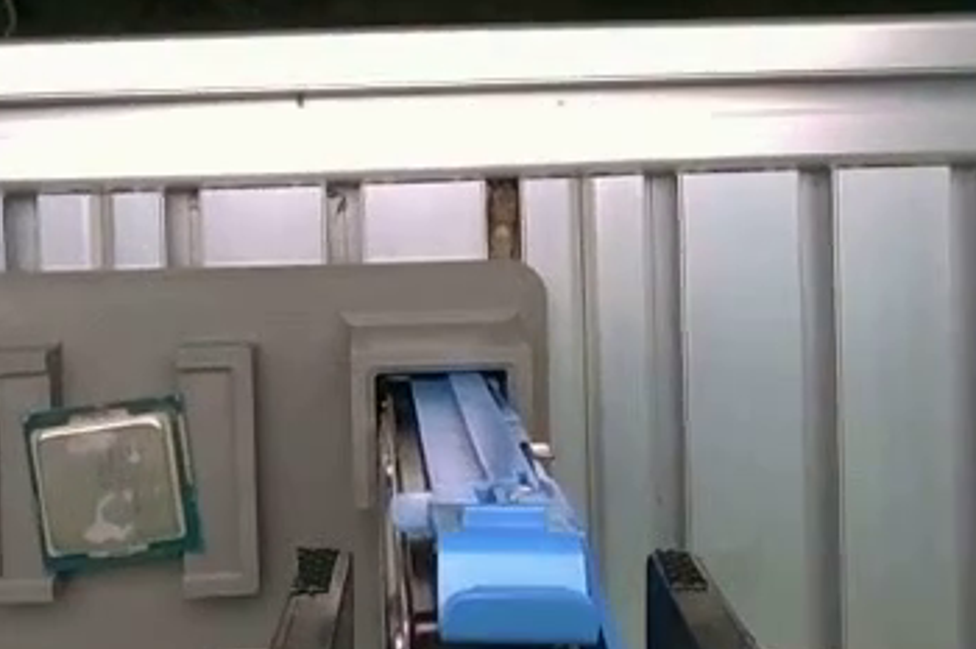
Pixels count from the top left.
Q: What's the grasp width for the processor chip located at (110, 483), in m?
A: 0.04 metres
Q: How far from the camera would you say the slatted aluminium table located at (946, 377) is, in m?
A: 0.28 metres
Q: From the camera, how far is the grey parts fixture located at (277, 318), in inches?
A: 11 inches
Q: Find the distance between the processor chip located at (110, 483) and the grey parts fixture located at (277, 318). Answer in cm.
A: 5 centimetres
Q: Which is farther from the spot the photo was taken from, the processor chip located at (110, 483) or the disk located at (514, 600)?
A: The processor chip
